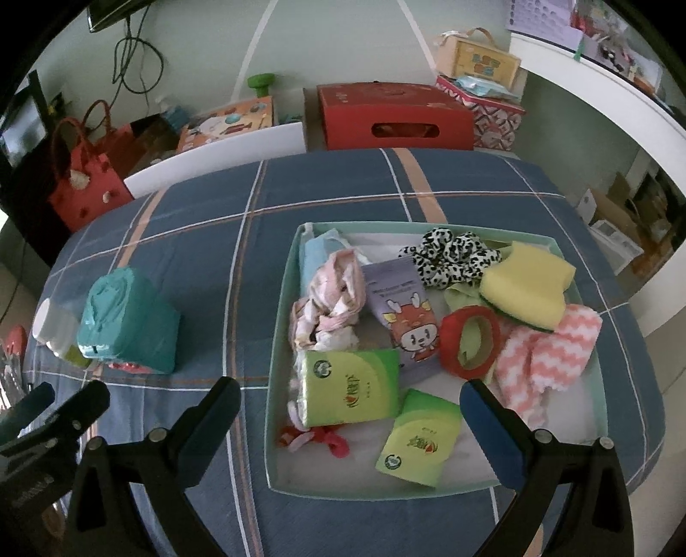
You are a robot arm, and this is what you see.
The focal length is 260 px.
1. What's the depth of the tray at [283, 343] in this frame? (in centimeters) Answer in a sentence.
The tray at [283, 343] lies at roughly 20.1 cm from the camera.
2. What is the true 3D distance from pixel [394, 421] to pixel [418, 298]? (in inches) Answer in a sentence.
The real-world distance between pixel [394, 421] and pixel [418, 298] is approximately 3.8 in.
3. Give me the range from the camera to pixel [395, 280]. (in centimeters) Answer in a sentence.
Pixel [395, 280] lies at roughly 20.6 cm from the camera.
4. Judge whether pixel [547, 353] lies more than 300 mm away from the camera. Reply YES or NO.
NO
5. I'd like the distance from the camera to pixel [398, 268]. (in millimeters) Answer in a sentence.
The distance from the camera to pixel [398, 268] is 212 mm.
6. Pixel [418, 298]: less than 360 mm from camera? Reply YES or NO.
YES
